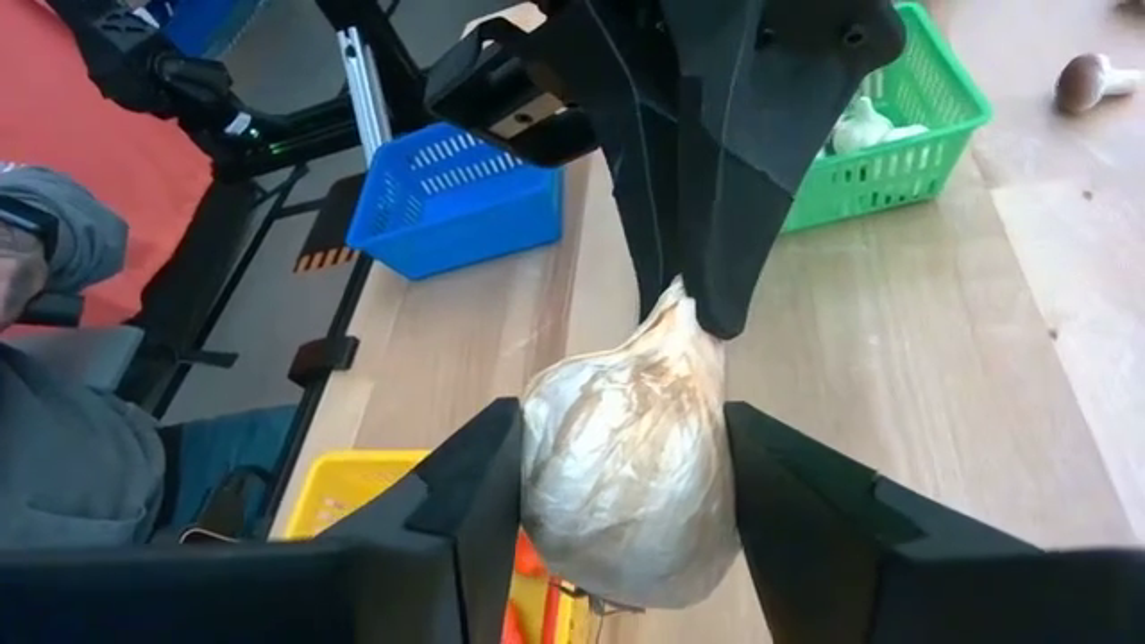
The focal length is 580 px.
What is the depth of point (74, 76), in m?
1.853
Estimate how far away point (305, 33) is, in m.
3.057
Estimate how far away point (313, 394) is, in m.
0.410
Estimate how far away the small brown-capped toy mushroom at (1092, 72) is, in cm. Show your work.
Physical span ≈ 2.3 cm
Endpoints: (1085, 55), (1102, 96)
Span in pixels = √((1102 - 1085)² + (96 - 55)²) = 44 px
Distance = focal length · physical span / span in pixels = 580 · 2.3 / 44 = 30.3 cm
